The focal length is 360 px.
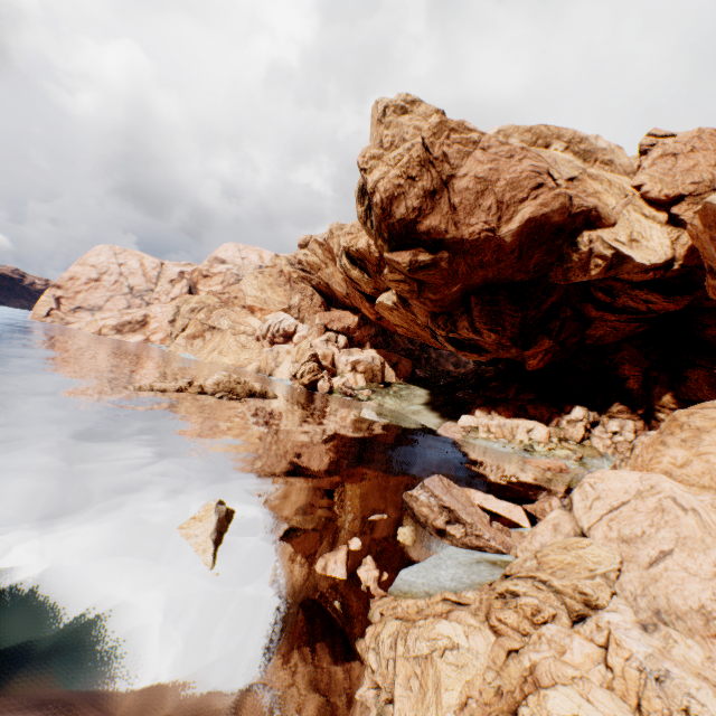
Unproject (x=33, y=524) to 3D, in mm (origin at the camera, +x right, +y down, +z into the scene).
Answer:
(-10759, 5500, 11852)

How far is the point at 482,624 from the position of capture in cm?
797

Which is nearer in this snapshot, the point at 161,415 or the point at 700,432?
the point at 700,432

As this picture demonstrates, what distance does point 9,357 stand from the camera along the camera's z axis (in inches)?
1538

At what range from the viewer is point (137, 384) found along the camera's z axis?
35.4 m

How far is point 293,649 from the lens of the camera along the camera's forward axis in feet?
29.5

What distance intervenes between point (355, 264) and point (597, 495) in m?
57.5

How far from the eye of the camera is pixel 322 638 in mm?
9516

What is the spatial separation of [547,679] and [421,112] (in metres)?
53.7

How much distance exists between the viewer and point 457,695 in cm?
655

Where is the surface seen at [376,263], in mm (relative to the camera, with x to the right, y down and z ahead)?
(3052, -15629, 59188)

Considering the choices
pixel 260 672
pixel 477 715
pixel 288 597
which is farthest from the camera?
pixel 288 597

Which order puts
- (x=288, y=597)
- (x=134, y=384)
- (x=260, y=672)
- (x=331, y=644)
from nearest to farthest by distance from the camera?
1. (x=260, y=672)
2. (x=331, y=644)
3. (x=288, y=597)
4. (x=134, y=384)

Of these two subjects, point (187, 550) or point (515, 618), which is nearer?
point (515, 618)

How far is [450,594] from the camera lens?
8984 mm

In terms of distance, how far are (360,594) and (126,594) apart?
22.1ft

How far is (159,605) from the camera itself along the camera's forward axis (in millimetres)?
9500

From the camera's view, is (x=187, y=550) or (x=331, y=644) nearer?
(x=331, y=644)

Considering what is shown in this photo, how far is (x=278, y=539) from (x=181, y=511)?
4144 mm

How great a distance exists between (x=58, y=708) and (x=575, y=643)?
32.3 ft

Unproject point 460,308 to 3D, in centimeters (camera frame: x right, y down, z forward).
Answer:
(1280, -622, 4475)

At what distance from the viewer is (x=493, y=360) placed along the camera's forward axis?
5422 centimetres

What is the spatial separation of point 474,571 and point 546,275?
35051 millimetres
